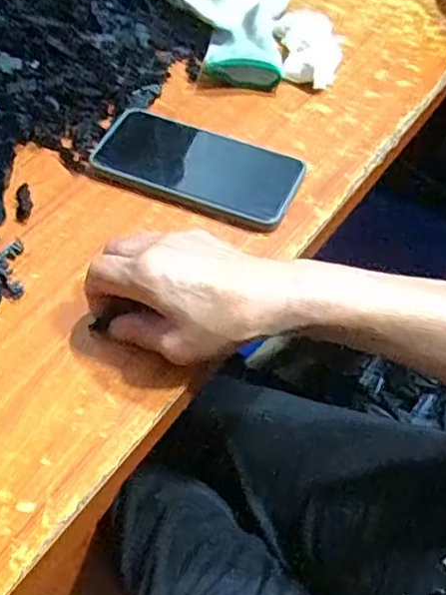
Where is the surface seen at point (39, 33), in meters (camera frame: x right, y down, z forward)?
(-0.161, -0.231, 0.539)

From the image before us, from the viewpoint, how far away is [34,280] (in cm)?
44.3

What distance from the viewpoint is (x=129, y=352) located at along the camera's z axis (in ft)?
1.346

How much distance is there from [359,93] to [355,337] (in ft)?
0.989

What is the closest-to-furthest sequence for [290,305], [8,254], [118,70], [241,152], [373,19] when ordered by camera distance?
[290,305] → [8,254] → [241,152] → [118,70] → [373,19]

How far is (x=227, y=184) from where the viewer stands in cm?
48.2

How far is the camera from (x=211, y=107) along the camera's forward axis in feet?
1.855

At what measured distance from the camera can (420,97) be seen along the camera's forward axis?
0.579 meters

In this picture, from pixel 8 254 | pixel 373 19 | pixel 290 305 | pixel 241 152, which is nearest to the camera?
pixel 290 305

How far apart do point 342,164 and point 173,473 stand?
0.967ft

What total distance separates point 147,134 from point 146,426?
25.9 cm

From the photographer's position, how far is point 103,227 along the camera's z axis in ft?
1.576

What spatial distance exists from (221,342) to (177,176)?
0.182 metres

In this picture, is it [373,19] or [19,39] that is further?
[373,19]

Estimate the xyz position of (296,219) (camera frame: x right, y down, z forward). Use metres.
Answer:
(0.056, -0.060, 0.482)

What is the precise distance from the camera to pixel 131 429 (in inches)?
14.84

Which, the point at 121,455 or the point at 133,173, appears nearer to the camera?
the point at 121,455

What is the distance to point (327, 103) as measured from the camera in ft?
1.869

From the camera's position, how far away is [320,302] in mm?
353

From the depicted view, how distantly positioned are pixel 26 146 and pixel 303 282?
29.4 centimetres

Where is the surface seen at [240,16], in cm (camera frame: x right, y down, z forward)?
(1.7, -27.6, 61.9)

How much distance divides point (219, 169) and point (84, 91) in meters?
0.156

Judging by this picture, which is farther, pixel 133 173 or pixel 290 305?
pixel 133 173
